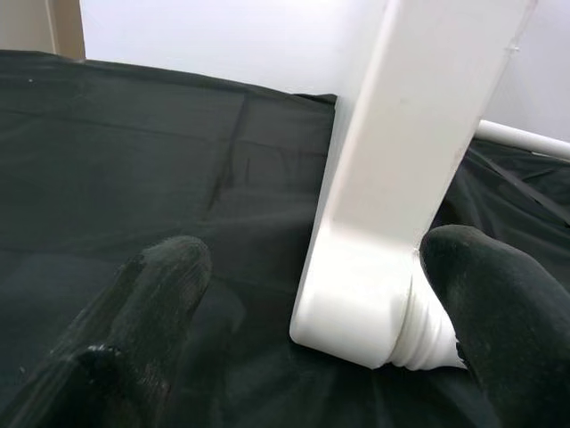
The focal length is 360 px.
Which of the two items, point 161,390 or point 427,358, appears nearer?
point 161,390

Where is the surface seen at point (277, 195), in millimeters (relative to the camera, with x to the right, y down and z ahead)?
(-7, -11, 318)

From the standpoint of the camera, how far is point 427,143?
132 mm

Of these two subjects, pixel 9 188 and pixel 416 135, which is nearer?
pixel 416 135

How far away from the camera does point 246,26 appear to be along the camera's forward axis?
577 millimetres

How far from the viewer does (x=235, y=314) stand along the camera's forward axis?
19.6 centimetres

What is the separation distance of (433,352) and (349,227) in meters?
0.07

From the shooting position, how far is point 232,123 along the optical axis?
0.44m

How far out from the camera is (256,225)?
27.4 cm

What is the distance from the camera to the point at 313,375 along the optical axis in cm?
17.2

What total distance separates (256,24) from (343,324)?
0.55 meters

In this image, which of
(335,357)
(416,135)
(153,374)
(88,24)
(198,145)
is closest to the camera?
(153,374)

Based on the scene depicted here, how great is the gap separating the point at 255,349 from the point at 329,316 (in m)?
0.05

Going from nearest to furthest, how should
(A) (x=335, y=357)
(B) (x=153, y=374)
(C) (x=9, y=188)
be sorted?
(B) (x=153, y=374) → (A) (x=335, y=357) → (C) (x=9, y=188)

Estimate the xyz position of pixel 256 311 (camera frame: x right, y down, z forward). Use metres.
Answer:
(-0.016, 0.058, 0.200)

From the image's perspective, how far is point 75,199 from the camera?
27.4 cm

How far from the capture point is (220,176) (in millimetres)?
333

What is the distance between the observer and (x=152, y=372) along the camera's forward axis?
66 millimetres

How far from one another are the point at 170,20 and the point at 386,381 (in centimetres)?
60.4

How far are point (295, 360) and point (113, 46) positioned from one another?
2.011 feet

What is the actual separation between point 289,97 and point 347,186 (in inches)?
16.66

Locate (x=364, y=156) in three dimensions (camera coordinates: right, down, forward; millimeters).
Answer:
(31, -20, 139)

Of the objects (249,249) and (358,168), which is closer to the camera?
(358,168)
